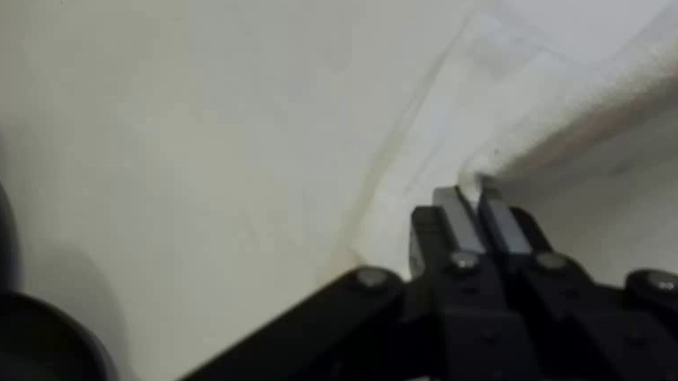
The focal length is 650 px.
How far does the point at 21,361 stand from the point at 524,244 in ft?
1.23

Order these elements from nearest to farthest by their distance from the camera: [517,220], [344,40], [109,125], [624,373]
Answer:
1. [624,373]
2. [517,220]
3. [344,40]
4. [109,125]

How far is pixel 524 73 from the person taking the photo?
12.44 inches

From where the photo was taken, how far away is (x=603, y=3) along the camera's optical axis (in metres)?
0.31

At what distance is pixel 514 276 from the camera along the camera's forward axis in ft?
0.43

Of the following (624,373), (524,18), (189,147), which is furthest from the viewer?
(189,147)

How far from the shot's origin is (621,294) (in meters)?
0.12

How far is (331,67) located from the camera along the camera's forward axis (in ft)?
1.23

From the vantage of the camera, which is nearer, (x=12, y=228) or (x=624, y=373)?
(x=624, y=373)

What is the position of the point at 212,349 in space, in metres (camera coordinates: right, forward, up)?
(-0.075, 0.394, -0.095)

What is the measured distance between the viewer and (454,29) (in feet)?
1.12

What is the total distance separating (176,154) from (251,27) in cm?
9.6

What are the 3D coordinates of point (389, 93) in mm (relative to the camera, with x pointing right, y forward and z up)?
(28, 355, 53)

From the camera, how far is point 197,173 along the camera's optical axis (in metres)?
0.41

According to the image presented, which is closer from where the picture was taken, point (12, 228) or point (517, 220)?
point (517, 220)

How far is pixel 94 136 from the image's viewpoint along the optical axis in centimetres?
46.2

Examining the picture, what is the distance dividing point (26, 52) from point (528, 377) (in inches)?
20.02

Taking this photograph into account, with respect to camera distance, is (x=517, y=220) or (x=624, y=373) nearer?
(x=624, y=373)

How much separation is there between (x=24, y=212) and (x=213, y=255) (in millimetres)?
183

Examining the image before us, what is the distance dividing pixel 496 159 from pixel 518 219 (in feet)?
0.10

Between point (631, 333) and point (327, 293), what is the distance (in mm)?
50

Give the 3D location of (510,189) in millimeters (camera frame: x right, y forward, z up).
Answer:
(48, 184, 0)

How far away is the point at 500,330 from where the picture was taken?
101mm
